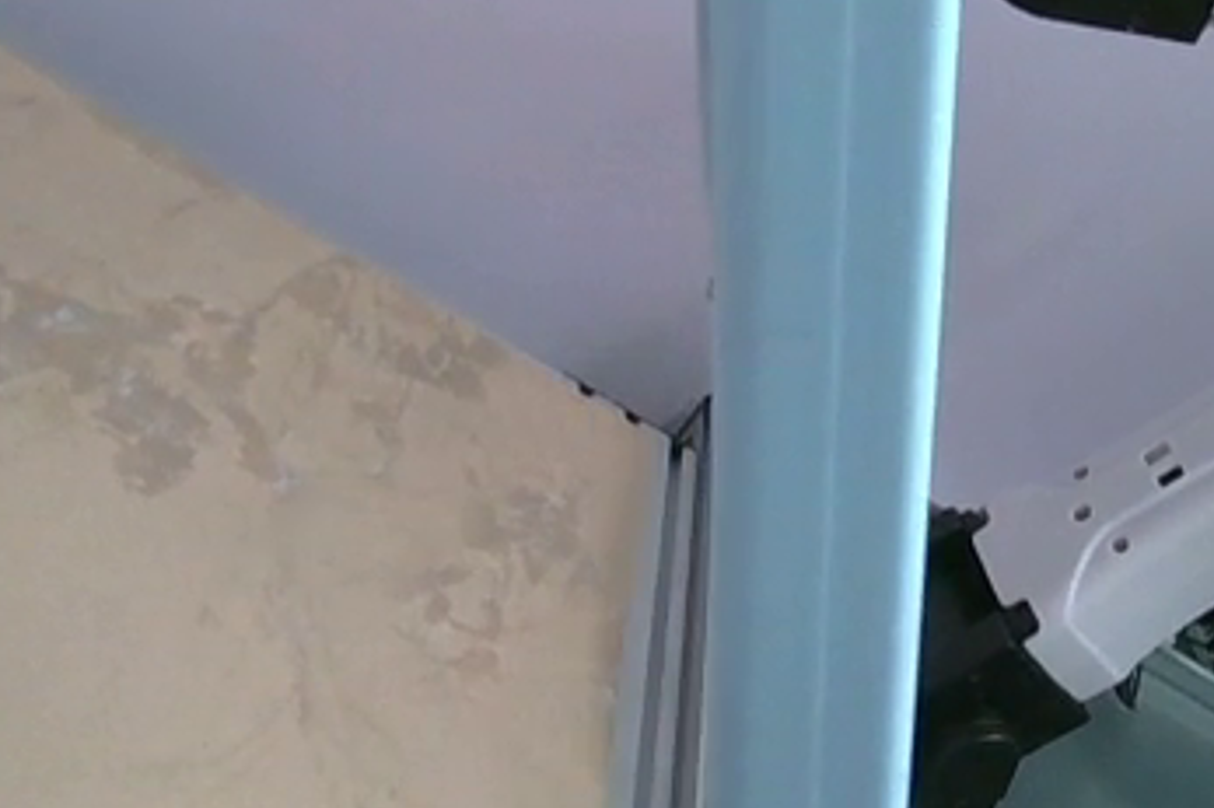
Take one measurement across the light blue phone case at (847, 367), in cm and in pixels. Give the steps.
True span ≈ 1.2 cm
Endpoints: (715, 367), (935, 367)
Apparent span = 935 - 715 = 220 px
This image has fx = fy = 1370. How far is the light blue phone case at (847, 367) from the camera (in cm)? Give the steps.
Depth = focal length * true span / apparent span = 1370 * 1.2 / 220 = 7.5 cm
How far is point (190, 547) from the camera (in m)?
0.481
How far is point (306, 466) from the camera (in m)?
0.545
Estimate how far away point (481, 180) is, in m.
0.715
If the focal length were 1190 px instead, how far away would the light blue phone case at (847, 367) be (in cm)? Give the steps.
Depth = focal length * true span / apparent span = 1190 * 1.2 / 220 = 6.5 cm
